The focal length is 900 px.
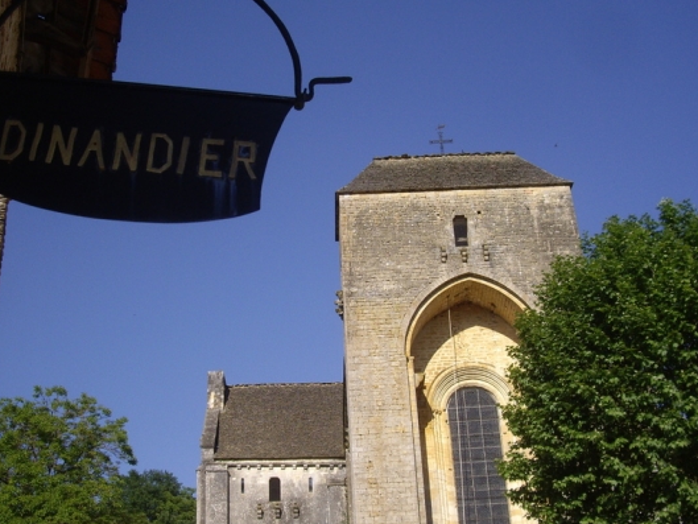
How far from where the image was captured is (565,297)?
1643 cm

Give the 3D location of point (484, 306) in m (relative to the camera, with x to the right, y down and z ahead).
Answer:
(3.25, 1.07, 21.80)

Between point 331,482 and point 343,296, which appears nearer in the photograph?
point 343,296

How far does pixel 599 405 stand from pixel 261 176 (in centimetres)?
1203

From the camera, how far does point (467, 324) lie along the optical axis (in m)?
21.7

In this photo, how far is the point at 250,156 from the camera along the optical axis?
3.42 m

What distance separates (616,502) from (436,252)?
880cm

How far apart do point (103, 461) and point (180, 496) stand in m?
34.5

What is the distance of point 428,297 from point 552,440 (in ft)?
21.5

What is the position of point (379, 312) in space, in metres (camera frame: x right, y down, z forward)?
(0.69, 1.15, 20.76)

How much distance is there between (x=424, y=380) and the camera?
2107 centimetres

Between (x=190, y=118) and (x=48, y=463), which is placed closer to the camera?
(x=190, y=118)

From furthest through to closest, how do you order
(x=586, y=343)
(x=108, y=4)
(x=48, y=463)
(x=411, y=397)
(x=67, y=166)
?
(x=48, y=463)
(x=411, y=397)
(x=586, y=343)
(x=108, y=4)
(x=67, y=166)

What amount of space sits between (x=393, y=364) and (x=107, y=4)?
1426 cm

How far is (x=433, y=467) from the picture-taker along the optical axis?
20.3m

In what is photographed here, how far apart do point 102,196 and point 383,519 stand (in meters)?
16.5

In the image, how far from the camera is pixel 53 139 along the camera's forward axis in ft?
10.4

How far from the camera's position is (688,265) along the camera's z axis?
1435cm

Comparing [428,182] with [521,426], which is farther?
[428,182]

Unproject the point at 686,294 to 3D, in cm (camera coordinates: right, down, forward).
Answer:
(512, 50, 1393)

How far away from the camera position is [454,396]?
21034 mm

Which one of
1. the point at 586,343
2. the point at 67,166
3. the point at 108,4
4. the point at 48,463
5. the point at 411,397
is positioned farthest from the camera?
the point at 48,463

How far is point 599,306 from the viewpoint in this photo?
1543 centimetres
